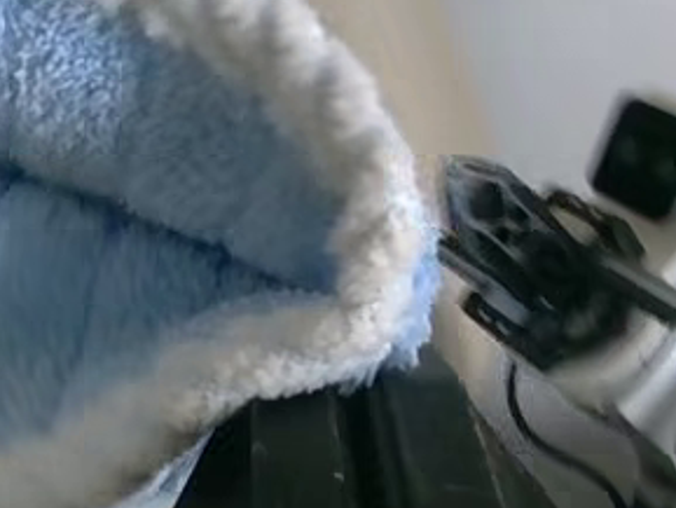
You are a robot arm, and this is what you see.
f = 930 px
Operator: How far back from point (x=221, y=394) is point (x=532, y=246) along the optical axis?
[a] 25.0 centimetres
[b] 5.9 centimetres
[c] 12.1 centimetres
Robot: a
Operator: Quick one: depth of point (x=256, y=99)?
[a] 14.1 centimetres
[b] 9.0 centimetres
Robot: b
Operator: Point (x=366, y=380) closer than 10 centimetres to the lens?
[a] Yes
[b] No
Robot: a
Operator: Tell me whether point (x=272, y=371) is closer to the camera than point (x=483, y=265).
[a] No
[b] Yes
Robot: b
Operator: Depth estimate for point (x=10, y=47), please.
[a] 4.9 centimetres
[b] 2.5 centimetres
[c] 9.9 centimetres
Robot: c
